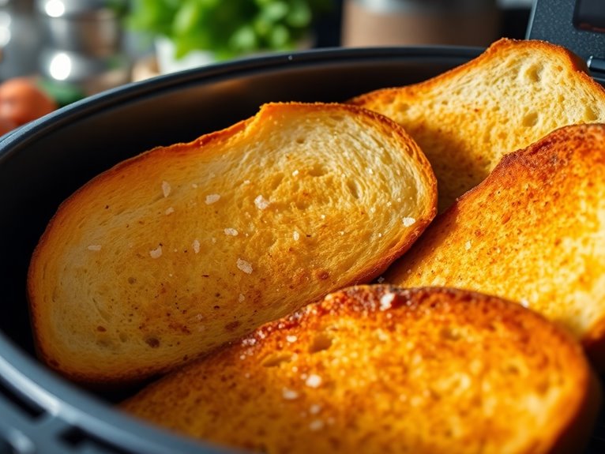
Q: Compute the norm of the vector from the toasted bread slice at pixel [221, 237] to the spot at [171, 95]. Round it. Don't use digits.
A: six centimetres
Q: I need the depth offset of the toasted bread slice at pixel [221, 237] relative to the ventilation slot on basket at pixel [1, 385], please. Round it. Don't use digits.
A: eleven centimetres
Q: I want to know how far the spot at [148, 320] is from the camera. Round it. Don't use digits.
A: forty-two centimetres
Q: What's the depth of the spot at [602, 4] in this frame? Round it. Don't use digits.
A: forty-five centimetres
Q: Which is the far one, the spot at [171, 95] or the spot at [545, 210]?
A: the spot at [171, 95]
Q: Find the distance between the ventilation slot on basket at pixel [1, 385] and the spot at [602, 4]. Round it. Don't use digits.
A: twenty-six centimetres
